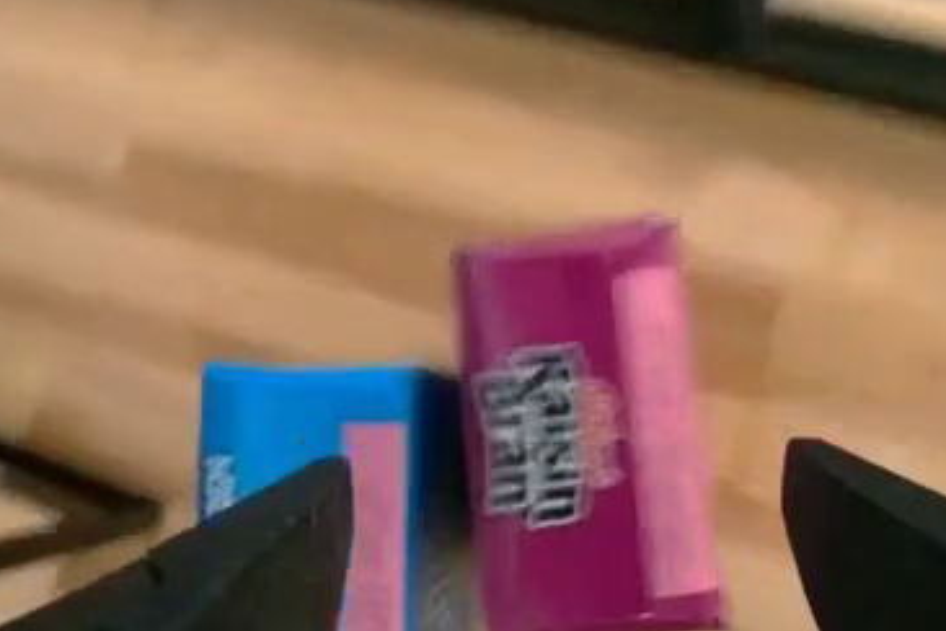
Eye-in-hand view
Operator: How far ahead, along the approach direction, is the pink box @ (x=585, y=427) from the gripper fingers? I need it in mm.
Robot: 32 mm in the pointing direction.
